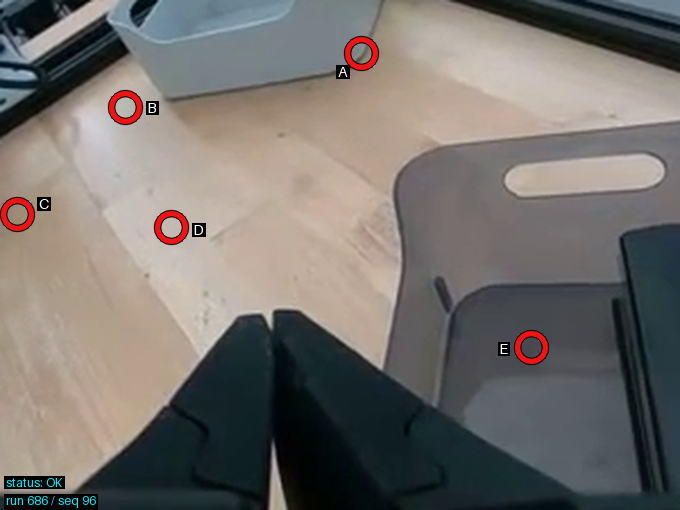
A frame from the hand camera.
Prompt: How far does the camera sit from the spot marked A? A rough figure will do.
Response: 54 cm

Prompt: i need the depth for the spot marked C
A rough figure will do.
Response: 54 cm

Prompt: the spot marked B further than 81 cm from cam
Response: nope

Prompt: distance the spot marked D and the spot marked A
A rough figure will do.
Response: 19 cm

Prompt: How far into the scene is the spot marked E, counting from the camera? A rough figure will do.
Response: 34 cm

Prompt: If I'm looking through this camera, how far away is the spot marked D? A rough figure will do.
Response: 47 cm

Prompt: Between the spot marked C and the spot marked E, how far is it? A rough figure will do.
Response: 40 cm

